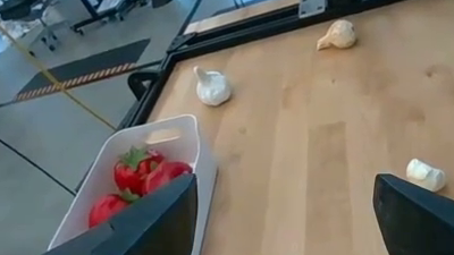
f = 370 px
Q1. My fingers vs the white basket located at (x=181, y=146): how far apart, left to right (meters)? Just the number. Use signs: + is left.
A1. 0.112

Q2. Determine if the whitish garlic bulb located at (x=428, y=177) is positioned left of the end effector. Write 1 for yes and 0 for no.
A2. 0

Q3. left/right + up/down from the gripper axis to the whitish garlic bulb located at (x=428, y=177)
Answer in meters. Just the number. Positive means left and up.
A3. [-0.150, -0.102]

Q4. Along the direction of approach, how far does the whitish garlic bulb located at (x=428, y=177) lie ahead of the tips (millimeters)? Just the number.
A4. 211

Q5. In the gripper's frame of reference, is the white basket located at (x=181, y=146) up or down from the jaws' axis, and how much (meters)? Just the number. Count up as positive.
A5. -0.132

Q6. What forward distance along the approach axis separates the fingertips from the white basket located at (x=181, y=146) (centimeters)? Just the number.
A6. 36.0

